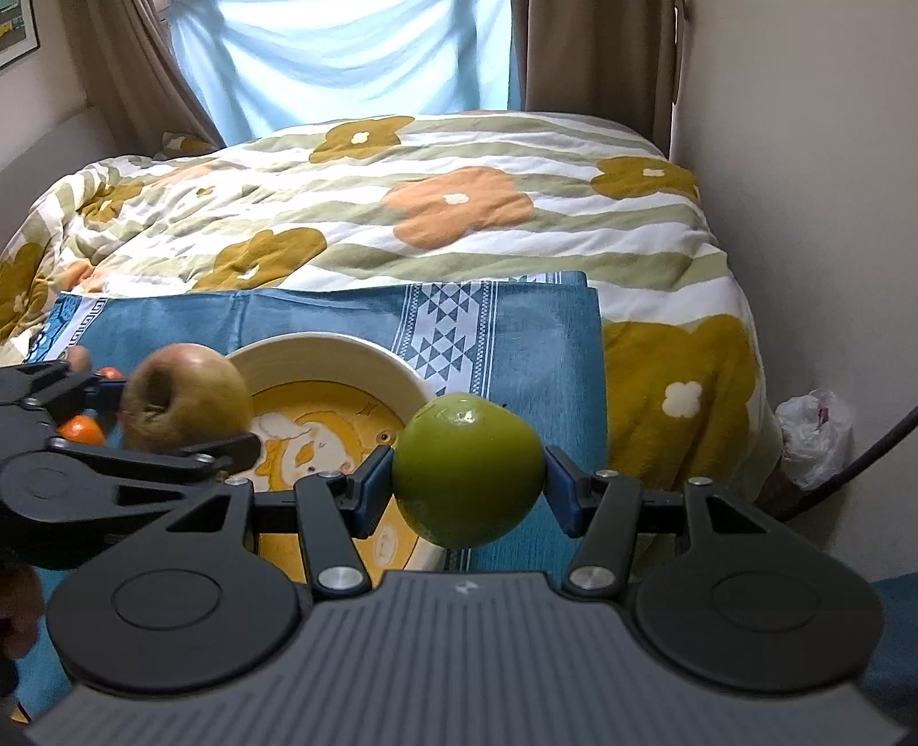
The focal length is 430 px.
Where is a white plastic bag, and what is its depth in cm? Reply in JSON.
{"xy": [814, 431], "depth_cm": 48.3}
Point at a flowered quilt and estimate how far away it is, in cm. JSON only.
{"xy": [401, 212], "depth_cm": 76.8}
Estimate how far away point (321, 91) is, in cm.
130.7
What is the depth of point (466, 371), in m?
0.28
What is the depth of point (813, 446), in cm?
47.3
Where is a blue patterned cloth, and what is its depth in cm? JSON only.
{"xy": [516, 344], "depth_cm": 28.3}
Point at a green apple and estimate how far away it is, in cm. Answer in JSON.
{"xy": [468, 468], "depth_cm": 11.8}
